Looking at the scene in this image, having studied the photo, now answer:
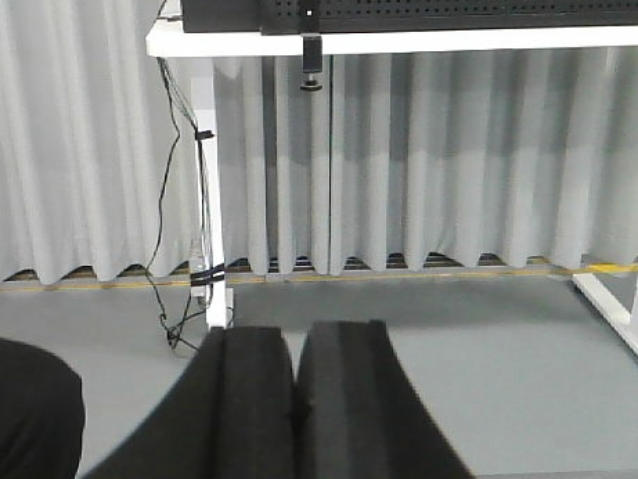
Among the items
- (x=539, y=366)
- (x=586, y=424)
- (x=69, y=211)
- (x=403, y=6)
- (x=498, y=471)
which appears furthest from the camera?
(x=69, y=211)

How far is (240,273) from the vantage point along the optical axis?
80.64 inches

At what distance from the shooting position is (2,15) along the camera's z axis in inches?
65.09

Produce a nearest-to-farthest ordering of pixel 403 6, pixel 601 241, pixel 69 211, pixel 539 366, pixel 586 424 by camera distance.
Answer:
pixel 403 6
pixel 586 424
pixel 539 366
pixel 69 211
pixel 601 241

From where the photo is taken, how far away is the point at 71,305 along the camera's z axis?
1918mm

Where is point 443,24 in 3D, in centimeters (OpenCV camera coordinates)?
(19.9, -34.4, 108.3)

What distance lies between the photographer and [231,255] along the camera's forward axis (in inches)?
80.68

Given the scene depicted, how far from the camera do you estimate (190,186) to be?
76.00 inches

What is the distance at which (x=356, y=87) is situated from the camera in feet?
5.96

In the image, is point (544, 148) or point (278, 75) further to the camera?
point (544, 148)

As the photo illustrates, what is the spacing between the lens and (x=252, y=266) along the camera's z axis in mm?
2023

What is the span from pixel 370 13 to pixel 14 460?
0.79m

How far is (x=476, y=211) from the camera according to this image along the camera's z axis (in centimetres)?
200.3

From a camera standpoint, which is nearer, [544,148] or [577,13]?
[577,13]

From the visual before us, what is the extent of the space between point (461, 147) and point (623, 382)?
72.3cm

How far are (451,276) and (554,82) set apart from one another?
0.63 m

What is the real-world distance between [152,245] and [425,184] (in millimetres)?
811

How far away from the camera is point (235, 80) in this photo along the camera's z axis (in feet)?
5.92

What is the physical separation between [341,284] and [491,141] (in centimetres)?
59.9

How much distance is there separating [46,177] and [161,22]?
0.89 metres

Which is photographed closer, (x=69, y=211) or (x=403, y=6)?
(x=403, y=6)

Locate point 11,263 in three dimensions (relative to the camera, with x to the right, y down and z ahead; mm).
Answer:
(-902, 71, 1995)

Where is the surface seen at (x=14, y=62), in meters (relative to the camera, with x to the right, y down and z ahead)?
(-0.781, -0.453, 1.712)
